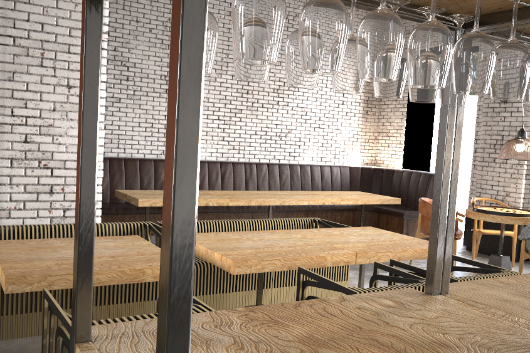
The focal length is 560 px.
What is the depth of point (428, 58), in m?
1.59
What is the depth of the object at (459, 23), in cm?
170.5
